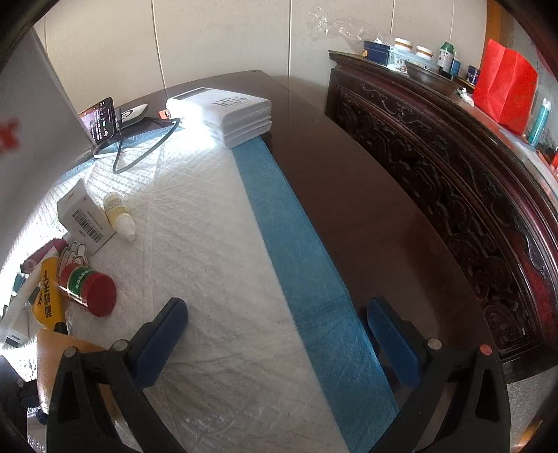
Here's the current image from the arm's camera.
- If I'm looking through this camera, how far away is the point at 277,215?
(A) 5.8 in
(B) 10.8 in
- A
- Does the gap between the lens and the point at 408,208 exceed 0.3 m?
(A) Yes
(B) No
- B
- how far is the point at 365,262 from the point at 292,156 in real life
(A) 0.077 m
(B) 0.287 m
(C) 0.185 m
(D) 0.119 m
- D
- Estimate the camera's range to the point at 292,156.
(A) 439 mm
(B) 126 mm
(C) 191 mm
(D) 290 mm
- C
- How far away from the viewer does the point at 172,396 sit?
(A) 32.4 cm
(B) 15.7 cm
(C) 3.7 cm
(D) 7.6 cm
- D
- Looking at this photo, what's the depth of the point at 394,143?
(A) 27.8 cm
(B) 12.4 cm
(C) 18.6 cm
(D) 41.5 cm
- D
